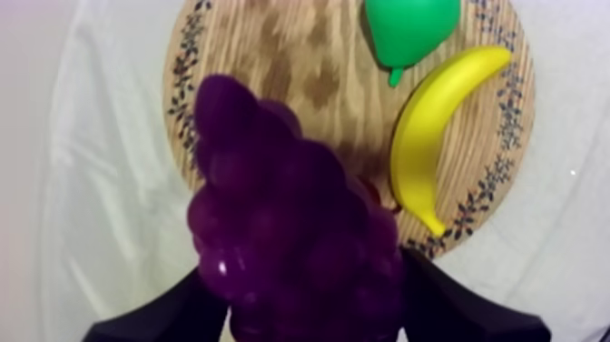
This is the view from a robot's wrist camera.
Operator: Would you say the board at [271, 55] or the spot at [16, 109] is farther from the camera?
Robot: The spot at [16, 109]
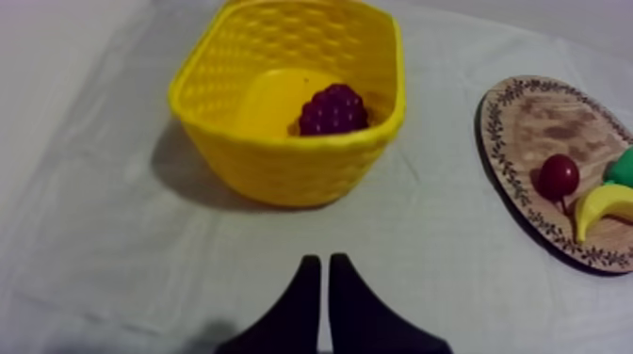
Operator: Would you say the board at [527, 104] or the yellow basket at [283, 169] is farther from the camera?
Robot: The board
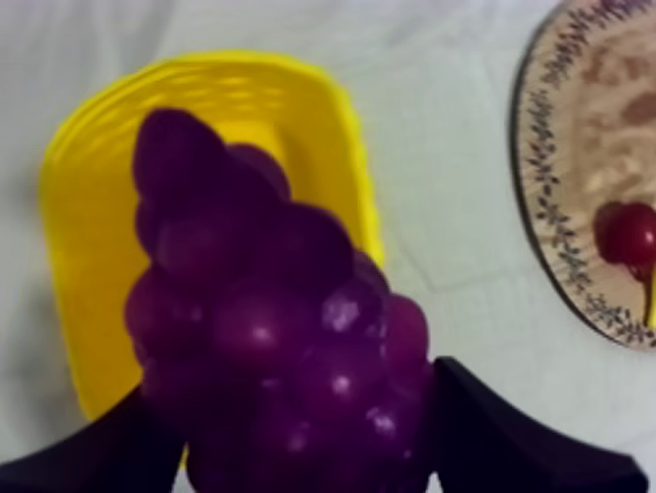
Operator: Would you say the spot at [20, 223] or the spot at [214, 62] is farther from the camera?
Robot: The spot at [20, 223]
